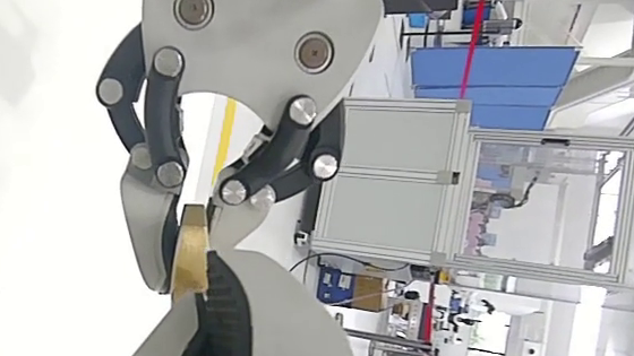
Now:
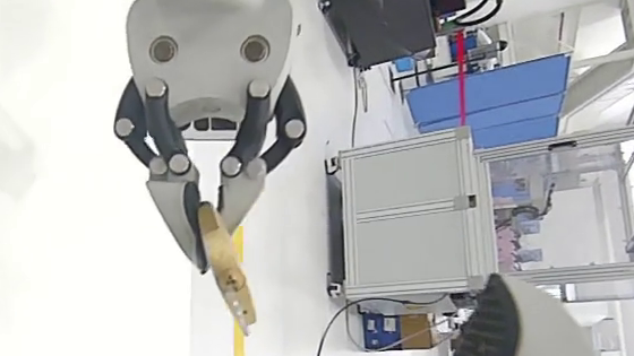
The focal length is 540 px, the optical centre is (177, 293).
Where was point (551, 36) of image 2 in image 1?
[562, 26]
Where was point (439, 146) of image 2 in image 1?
[438, 115]
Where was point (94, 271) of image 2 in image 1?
[88, 197]
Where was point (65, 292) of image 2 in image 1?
[52, 217]
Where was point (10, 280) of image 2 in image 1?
out of view
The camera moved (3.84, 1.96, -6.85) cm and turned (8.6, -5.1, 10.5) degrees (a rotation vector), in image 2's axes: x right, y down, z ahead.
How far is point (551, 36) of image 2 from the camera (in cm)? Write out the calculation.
Same point in image 1: (562, 26)
Lens distortion: too large to triangulate
Depth ≈ 739.4 cm
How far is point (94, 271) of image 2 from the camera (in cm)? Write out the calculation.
Same point in image 1: (88, 197)
Lens distortion: small
Without the rotation = (88, 197) rotated by (-8.6, 5.1, -10.5) degrees = (129, 292)
Shift in x = 129 - 94 = 35 px
Pixels from centre = 129 - 177 = -48 px
Depth = (focal length · move right - pixels from centre · move ahead) / shift = (540 · 3.84 - (-48) · (-6.85)) / 35 = (2073.6 - 328.8) / 35 = 1744.8 / 35 = 49.9 cm
